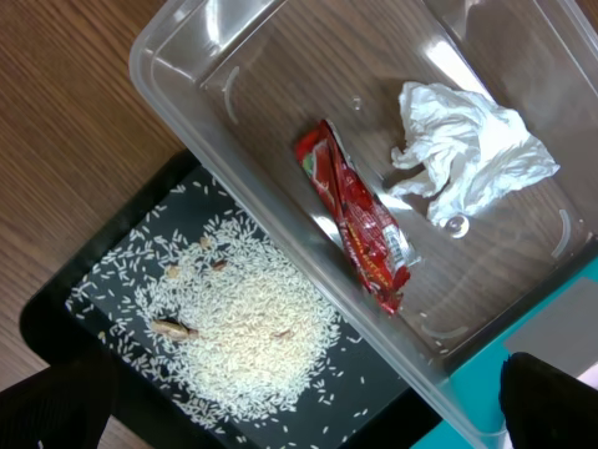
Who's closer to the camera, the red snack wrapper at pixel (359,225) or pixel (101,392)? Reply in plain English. Pixel (101,392), I think.
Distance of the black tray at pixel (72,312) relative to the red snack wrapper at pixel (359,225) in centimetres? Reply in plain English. Best guess: 22.7 centimeters.
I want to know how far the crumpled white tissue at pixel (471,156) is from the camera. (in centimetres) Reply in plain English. Roughly 24.3 centimeters from the viewpoint.
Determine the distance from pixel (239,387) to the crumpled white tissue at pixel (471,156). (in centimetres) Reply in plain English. About 24.7 centimeters.
